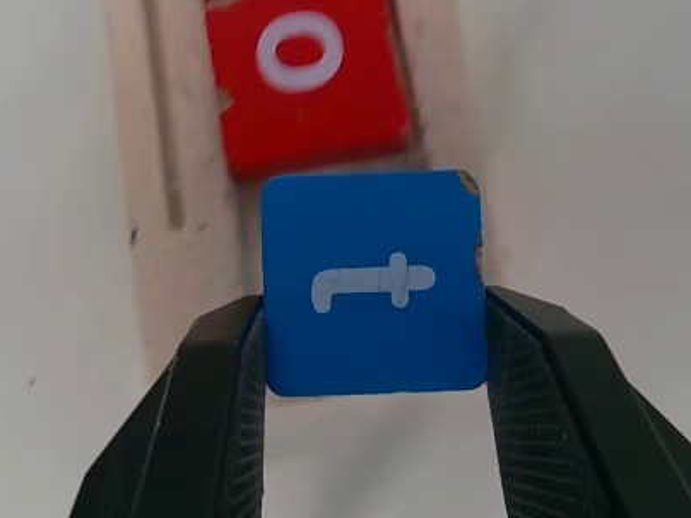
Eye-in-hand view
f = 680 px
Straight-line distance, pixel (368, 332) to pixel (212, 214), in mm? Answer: 39
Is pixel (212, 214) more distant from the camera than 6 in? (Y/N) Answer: N
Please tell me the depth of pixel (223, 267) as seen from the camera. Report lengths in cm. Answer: 11.5
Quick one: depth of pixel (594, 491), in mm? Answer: 61
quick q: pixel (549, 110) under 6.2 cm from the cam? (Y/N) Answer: N
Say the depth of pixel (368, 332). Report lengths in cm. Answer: 9.3
